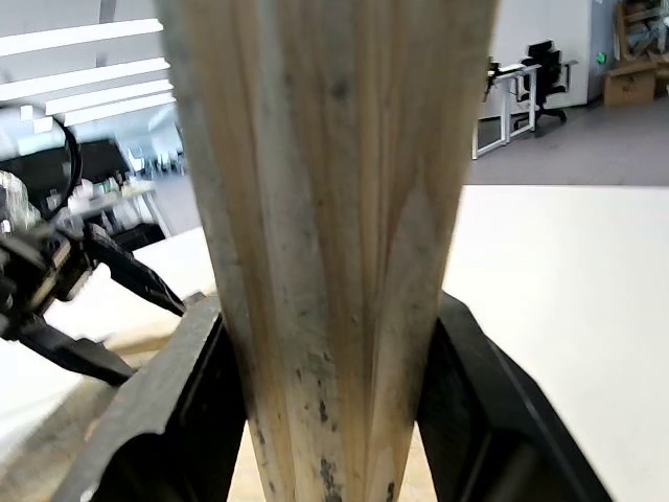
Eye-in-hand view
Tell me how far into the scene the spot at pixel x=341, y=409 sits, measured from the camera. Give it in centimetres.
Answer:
6.7 cm
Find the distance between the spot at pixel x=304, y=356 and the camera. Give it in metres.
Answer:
0.063 m
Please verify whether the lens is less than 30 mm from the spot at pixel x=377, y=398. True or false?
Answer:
false
